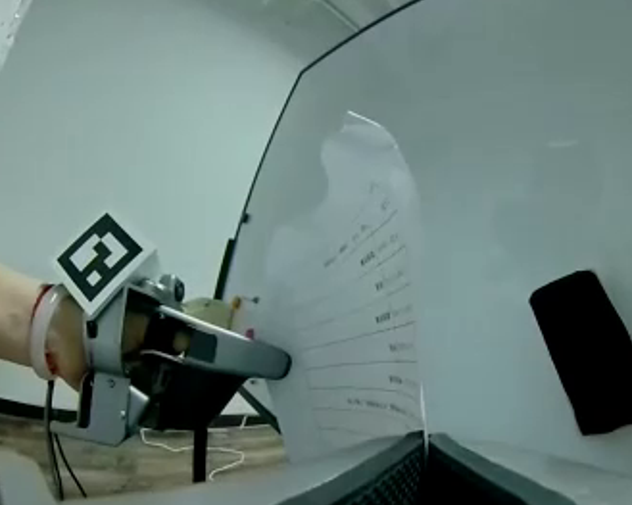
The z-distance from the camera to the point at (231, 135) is 219.1 centimetres.
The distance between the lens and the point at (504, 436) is 16.9 centimetres.
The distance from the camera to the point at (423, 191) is 33.0 centimetres.
